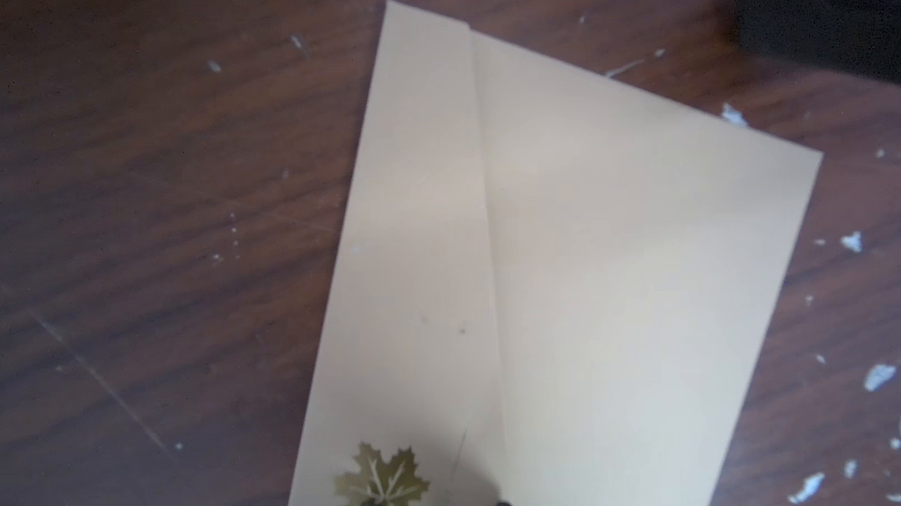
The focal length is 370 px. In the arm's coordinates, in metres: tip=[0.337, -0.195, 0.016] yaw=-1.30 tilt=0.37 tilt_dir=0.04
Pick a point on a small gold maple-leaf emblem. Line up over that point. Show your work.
Small gold maple-leaf emblem: at (382, 484)
Where the gripper would land: (430, 490)
Offset right in the picture ~ -0.012 m
Offset up in the picture ~ 0.003 m
Picture right, in the arm's axes = (cos(yaw), sin(yaw)) = (cos(-1.30), sin(-1.30)) = (0.267, -0.964)
Picture up, in the arm's axes = (-sin(yaw), cos(yaw)) = (0.964, 0.267)
Move = offset right * picture right + offset up * picture up = -0.012 * (0.267, -0.964) + 0.003 * (0.964, 0.267) = (0.000, 0.012) m
Target = tip + move = (0.337, -0.195) + (0.000, 0.012) = (0.337, -0.183) m
Distance to move = sqrt(0.000**2 + 0.012**2) = 0.012 m
Lined up already (within 0.02 m)? 0.012 < 0.02, so yes
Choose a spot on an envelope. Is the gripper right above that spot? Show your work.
Envelope: at (619, 281)
Where the gripper would land: (430, 490)
Offset right in the picture ~ 0.047 m
Offset up in the picture ~ 0.049 m
Picture right, in the arm's axes = (cos(yaw), sin(yaw)) = (cos(-1.30), sin(-1.30)) = (0.267, -0.964)
Picture up, in the arm's axes = (-sin(yaw), cos(yaw)) = (0.964, 0.267)
Move = offset right * picture right + offset up * picture up = 0.047 * (0.267, -0.964) + 0.049 * (0.964, 0.267) = (0.060, -0.032) m
Target = tip + move = (0.337, -0.195) + (0.060, -0.032) = (0.397, -0.227) m
Distance to move = sqrt(0.060**2 + (-0.032)**2) = 0.068 m
Lined up (within 0.02 m)? 0.068 >= 0.02, so no
